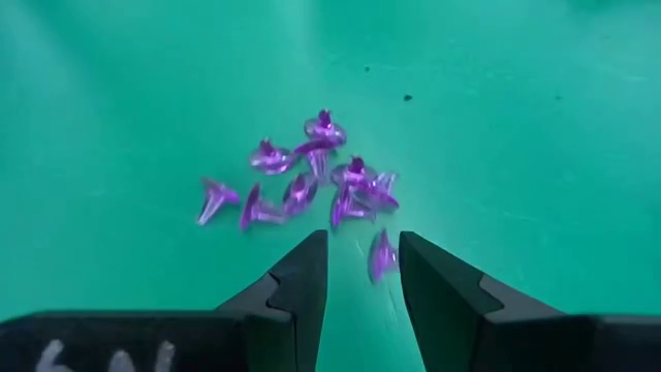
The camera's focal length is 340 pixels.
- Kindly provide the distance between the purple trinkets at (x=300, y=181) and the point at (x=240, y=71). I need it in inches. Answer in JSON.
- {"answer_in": 3.3}
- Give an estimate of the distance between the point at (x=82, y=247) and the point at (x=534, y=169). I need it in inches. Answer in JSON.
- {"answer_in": 9.4}
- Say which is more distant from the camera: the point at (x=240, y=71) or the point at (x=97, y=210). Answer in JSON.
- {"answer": "point at (x=240, y=71)"}
